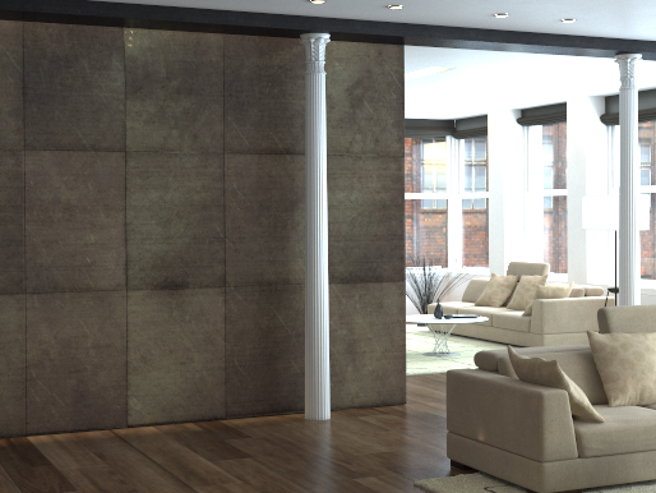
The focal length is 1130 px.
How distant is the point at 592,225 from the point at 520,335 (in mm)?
1627

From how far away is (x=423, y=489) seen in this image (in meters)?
6.34

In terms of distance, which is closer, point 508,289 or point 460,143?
point 508,289

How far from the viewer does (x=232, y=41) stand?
849 cm

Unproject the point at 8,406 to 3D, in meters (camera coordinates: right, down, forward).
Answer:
(-2.22, 1.11, 7.88)

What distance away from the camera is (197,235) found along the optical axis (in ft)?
27.6

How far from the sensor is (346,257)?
8.92 meters

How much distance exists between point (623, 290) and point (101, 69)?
4774 mm

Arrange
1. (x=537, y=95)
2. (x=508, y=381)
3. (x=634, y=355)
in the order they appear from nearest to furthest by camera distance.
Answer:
(x=508, y=381), (x=634, y=355), (x=537, y=95)

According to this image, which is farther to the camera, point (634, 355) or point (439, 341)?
point (439, 341)

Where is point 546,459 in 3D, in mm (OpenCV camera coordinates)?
(1162, 1127, 6045)

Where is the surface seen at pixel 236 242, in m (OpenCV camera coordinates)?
(-0.69, -0.03, 8.54)

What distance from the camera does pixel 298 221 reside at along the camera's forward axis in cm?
874

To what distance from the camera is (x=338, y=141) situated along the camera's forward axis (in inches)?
349

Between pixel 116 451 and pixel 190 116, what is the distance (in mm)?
2514

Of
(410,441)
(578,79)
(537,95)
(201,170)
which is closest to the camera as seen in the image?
(410,441)

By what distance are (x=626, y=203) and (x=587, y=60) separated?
70.3 inches

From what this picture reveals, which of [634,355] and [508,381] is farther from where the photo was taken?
[634,355]

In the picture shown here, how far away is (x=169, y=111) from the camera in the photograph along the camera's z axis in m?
8.30

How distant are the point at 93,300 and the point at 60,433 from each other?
965mm

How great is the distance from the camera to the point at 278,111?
28.4 feet

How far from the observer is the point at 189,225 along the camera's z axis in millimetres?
8381

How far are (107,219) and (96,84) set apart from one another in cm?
96
